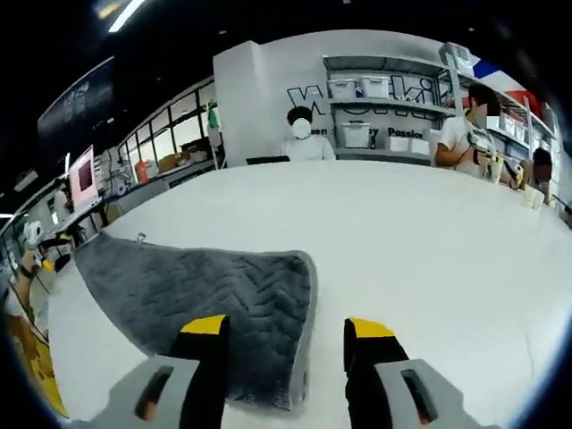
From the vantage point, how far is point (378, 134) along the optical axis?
1719 millimetres

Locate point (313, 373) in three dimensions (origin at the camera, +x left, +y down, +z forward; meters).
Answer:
(-0.020, 0.115, 0.117)

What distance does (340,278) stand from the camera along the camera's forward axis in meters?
0.24

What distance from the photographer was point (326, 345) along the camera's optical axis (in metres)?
0.14

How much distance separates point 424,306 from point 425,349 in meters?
0.07

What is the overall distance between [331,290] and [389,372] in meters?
0.18

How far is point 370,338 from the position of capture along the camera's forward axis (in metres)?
0.07

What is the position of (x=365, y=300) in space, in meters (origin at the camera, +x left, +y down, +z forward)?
(-0.093, 0.087, 0.202)

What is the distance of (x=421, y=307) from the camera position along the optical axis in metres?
0.18

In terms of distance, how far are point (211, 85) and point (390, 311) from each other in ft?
14.16

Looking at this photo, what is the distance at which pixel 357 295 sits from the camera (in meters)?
0.21

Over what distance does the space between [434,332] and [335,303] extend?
0.422 feet

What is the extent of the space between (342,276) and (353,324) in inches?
6.49

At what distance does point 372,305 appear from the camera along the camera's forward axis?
19.3cm

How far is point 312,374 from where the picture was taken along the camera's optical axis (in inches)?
4.56

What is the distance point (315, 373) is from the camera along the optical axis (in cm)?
11.7

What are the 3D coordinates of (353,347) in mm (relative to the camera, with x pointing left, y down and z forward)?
(-30, 55, 71)

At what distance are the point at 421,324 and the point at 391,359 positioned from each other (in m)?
0.15
